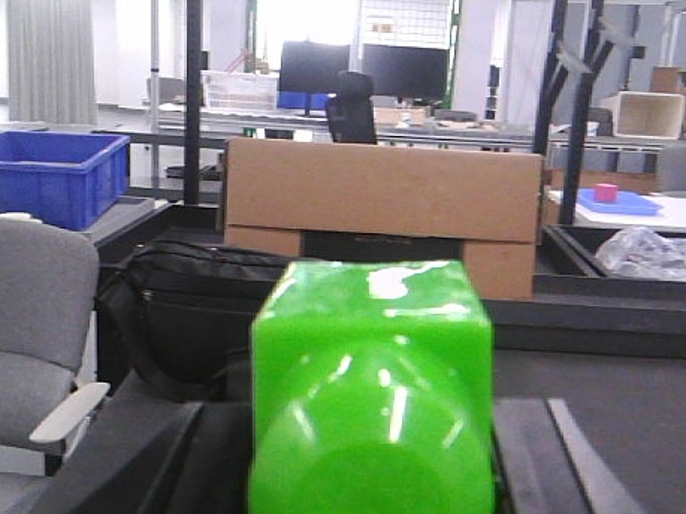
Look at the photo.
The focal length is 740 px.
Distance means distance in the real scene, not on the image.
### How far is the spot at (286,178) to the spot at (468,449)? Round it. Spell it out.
Ninety-five centimetres.

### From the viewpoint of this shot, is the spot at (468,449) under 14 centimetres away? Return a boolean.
True

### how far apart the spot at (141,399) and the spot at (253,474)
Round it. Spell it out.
Eighty-four centimetres.

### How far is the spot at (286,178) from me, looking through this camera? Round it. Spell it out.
One hundred two centimetres.

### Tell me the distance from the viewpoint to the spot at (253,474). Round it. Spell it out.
Nine centimetres.

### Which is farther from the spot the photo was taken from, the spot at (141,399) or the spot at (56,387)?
The spot at (56,387).

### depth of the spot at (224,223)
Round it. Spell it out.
One hundred eight centimetres.

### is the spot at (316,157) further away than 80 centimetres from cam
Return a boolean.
True

